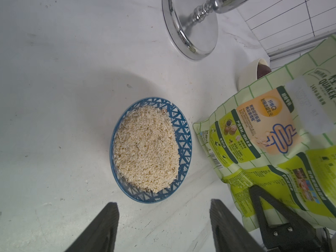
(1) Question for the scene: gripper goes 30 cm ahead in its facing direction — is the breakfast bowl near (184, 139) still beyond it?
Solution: No
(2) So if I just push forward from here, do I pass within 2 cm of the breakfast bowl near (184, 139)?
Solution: No
